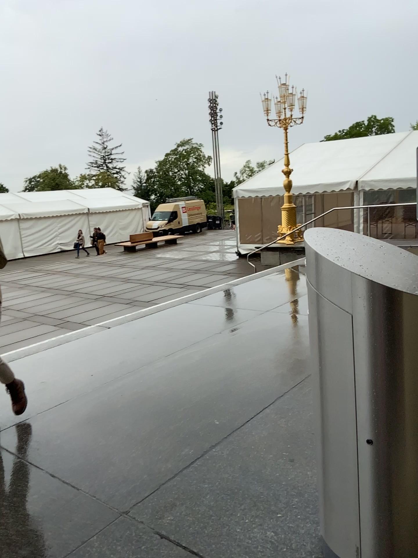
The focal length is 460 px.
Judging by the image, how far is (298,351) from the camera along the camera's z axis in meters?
4.12

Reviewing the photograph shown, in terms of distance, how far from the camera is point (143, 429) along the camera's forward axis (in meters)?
2.96

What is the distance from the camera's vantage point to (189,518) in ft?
6.90

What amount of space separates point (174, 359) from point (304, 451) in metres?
1.78

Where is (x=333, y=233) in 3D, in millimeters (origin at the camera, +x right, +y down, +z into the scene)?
(479, -171, 1801)

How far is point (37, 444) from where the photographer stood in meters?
2.88

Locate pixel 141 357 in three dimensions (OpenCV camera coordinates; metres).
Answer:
(-0.61, 0.72, 4.16)

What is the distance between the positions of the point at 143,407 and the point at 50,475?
0.85 meters

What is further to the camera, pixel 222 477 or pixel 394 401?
pixel 222 477

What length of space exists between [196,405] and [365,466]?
183 cm

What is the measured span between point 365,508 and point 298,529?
0.53m

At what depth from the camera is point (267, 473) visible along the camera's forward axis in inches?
94.2

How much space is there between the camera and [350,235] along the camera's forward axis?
5.91 ft

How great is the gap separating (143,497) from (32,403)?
148 centimetres

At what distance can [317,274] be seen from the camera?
1.55 meters

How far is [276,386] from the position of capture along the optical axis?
3455 millimetres

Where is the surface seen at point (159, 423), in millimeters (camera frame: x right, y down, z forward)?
(-334, 953, 3035)

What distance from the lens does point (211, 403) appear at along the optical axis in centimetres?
326

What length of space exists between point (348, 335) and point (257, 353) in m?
2.70
